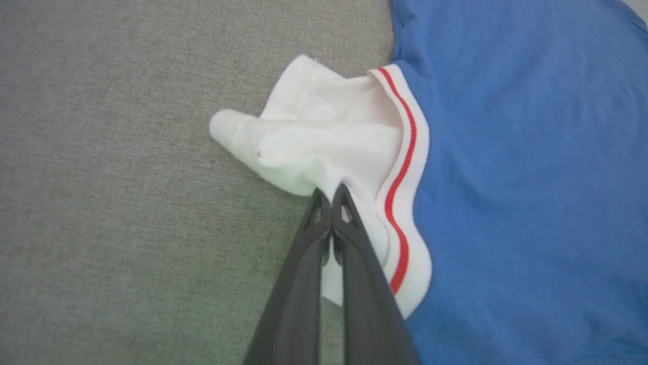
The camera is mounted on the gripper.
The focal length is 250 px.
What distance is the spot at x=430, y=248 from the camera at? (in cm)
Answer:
13.5 cm
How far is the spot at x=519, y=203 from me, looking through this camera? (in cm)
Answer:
15.6 cm
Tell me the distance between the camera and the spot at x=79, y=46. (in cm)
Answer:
13.1 cm
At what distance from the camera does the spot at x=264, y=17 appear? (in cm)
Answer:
15.7 cm
